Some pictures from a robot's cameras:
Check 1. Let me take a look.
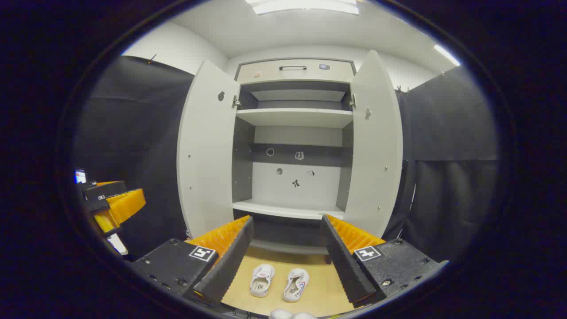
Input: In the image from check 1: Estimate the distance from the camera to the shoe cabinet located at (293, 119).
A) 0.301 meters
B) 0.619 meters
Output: B
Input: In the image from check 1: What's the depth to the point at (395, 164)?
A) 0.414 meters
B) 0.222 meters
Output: B
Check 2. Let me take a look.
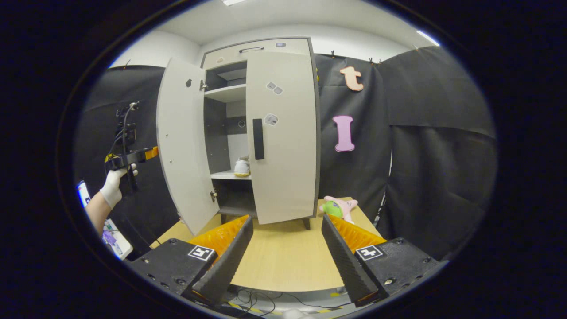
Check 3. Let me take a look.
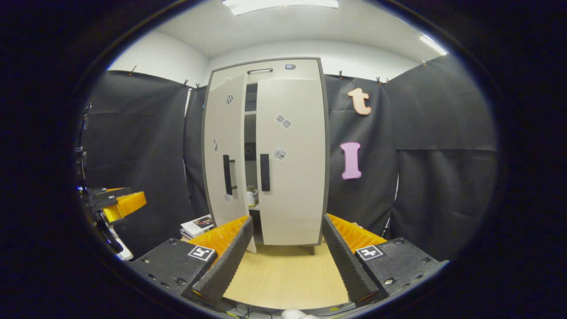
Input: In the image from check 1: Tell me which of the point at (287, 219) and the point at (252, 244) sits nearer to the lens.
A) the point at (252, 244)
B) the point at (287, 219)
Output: A
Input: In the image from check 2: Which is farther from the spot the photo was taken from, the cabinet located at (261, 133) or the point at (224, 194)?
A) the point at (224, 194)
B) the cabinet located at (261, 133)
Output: A
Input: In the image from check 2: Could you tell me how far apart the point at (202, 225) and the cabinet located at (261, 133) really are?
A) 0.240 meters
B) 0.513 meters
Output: B
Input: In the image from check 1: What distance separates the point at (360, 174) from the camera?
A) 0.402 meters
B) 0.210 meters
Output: A
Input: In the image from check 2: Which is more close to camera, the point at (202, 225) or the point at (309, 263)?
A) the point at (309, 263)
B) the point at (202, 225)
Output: A
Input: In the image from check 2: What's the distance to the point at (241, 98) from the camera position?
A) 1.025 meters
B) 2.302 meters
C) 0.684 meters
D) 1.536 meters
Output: C
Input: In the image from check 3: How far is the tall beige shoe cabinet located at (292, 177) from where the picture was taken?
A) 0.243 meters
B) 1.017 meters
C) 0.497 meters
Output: C
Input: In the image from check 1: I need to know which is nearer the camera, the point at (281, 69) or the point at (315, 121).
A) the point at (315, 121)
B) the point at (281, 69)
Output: B
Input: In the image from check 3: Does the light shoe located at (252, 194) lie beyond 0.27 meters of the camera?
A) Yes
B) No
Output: A
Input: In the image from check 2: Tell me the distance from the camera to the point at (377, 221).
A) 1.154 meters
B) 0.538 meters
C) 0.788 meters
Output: A
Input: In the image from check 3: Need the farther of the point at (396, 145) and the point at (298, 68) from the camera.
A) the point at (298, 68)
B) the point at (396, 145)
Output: B
